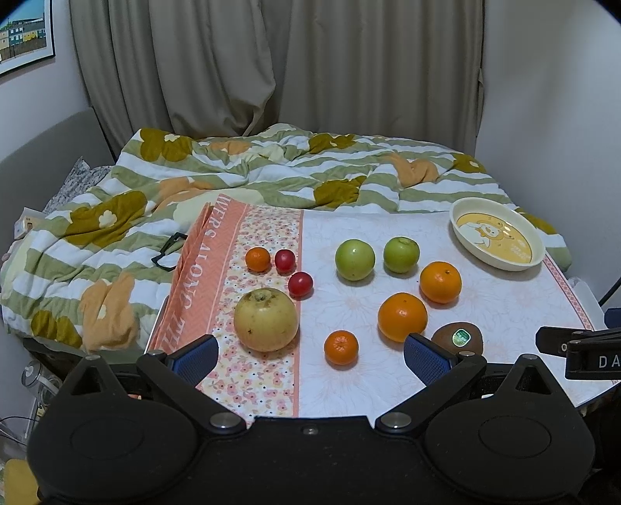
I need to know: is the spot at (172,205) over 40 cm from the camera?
Yes.

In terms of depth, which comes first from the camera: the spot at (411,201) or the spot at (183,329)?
The spot at (183,329).

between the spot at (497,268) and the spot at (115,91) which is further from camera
The spot at (115,91).

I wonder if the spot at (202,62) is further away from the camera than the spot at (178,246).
Yes.

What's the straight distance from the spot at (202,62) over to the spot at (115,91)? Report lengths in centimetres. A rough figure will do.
54 cm.

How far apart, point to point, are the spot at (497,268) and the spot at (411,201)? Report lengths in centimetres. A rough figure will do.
56 cm.

